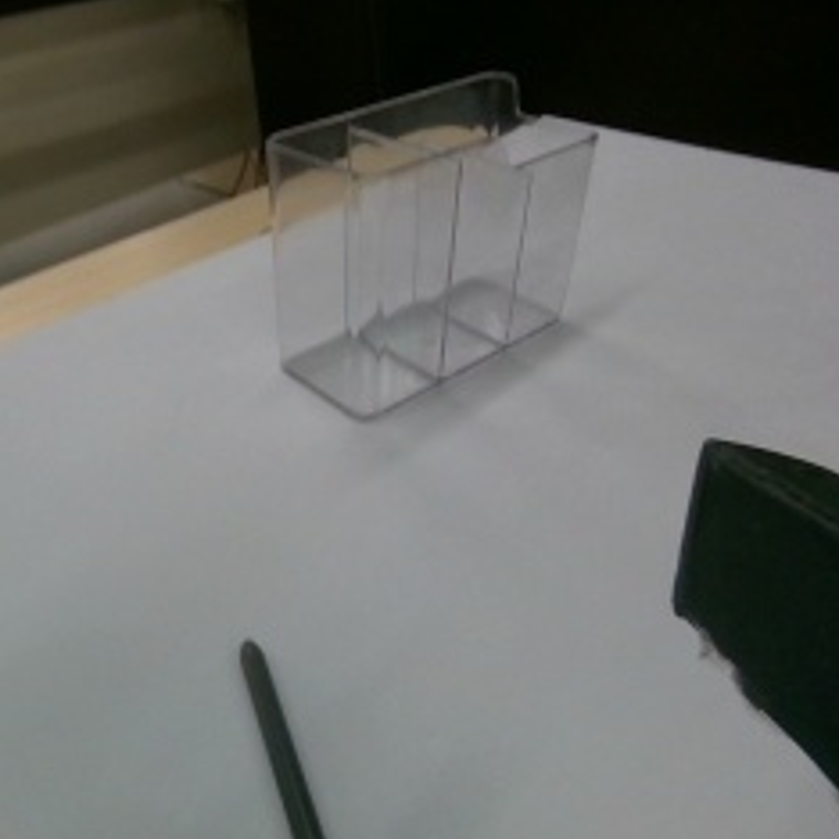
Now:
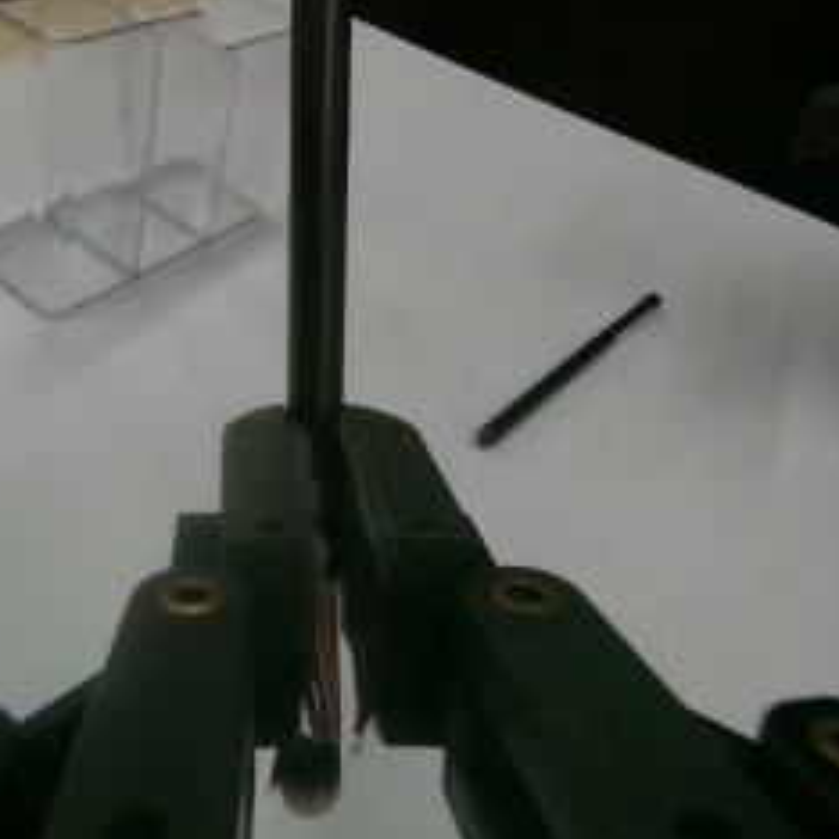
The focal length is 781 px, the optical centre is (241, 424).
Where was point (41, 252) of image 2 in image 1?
[354, 365]
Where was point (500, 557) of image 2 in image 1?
out of view
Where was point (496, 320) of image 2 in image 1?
out of view
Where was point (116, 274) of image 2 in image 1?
[422, 380]
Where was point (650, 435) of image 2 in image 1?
out of view
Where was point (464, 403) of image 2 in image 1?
hidden
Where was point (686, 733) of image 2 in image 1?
on the gripper
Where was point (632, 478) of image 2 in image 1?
out of view
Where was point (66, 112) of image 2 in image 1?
[377, 240]
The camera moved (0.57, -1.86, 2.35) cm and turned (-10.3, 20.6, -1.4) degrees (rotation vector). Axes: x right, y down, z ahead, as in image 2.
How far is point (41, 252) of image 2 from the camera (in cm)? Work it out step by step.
Match in image 1: (354, 365)
Lens distortion: small
With the camera's turn undone = (354, 365) rotated by (10.3, -20.6, 1.4) degrees = (71, 216)
Parallax in y = 216 - 252 = -36 px
Pixels from centre = 216 - 424 = -208 px
Depth = (focal length * move down - pixels from centre * move ahead) / parallax = (781 * (-1.86) - (-208) * 2.35) / (-36) = (-1452.66 - (-488.8)) / (-36) = -963.86 / (-36) = 26.8 cm
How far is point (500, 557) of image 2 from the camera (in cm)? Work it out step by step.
Match in image 1: out of view, so can't triangulate
Estimated depth ~ 24.7 cm
